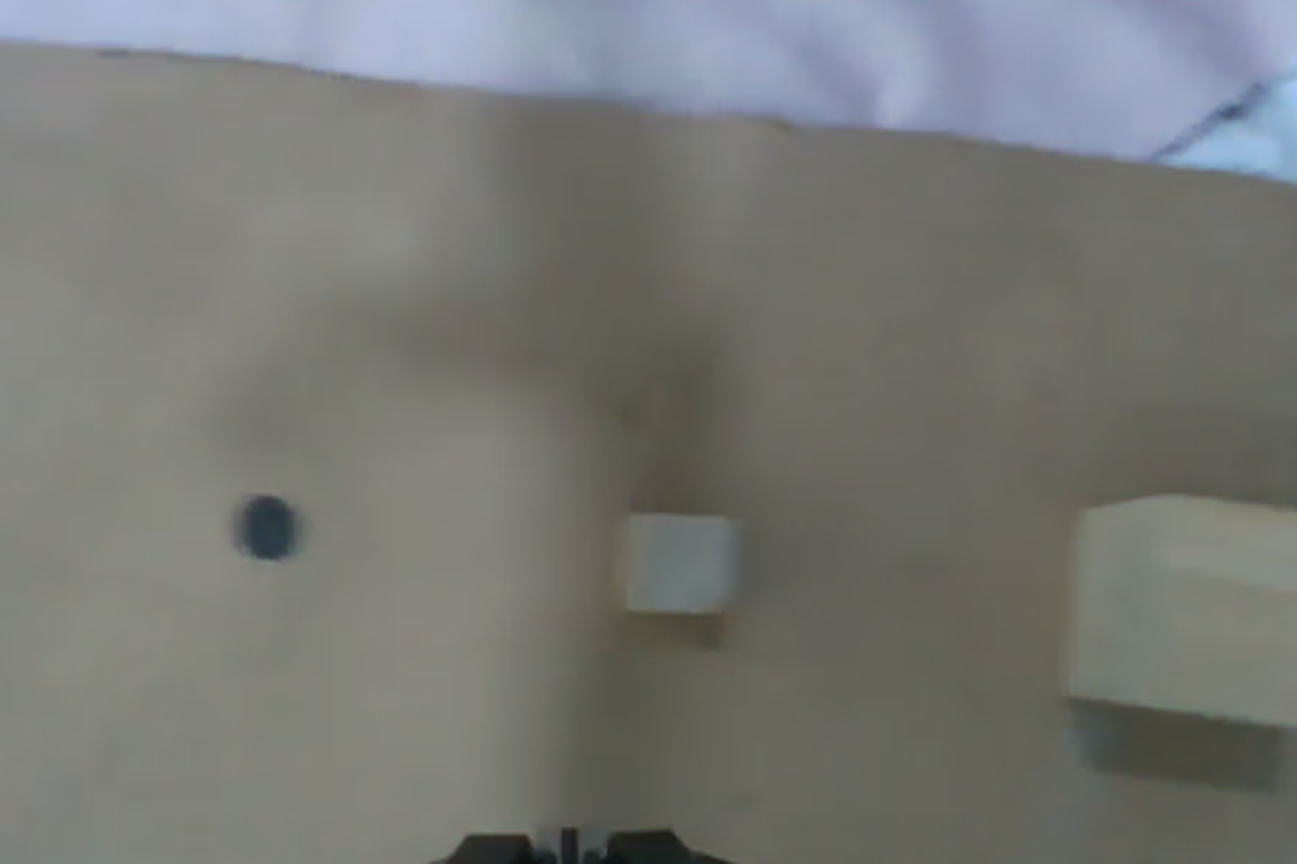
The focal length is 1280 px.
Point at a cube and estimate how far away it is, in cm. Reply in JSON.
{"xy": [677, 563], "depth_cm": 39.4}
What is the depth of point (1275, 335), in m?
0.434
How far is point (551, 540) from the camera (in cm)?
42.5
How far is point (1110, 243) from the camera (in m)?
0.437
